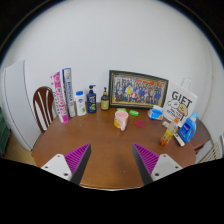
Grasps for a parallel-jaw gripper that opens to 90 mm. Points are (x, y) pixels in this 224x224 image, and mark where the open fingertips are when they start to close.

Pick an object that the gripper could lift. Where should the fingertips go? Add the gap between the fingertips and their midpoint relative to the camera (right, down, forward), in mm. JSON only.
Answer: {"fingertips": [[171, 119], [179, 125]], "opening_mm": 65, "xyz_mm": [372, 67, 417]}

